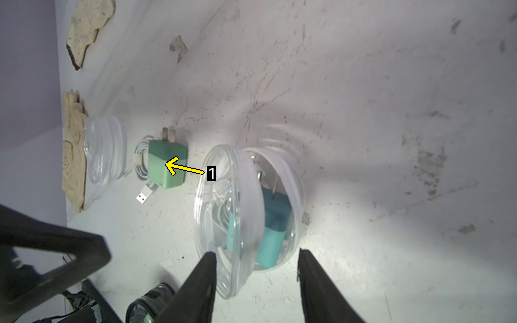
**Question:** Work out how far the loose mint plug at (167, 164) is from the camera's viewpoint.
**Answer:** The camera sees the loose mint plug at (167, 164) at a depth of 19.7 centimeters.

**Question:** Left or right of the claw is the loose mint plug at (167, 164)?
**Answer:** Relative to my fingers, the loose mint plug at (167, 164) is on my left.

